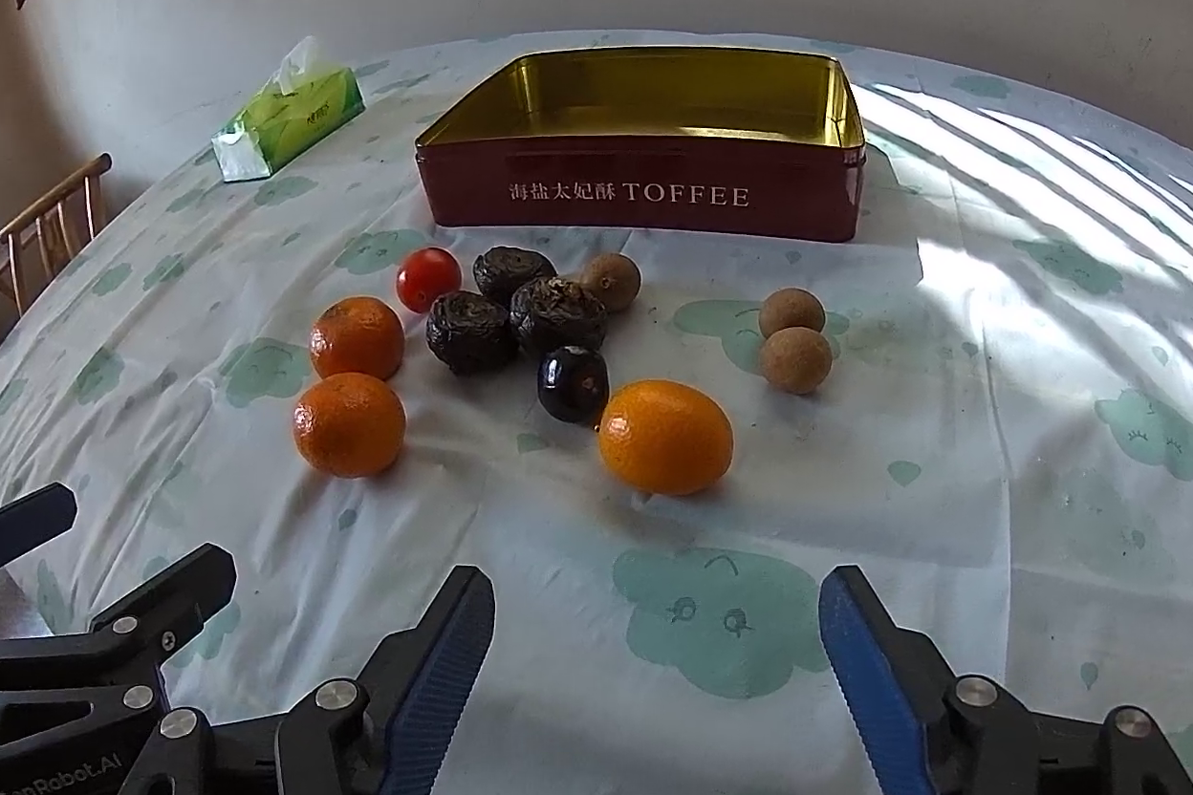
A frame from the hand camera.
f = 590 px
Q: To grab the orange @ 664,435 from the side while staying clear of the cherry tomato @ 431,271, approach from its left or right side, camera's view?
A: right
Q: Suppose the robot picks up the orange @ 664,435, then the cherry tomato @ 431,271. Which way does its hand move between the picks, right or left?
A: left
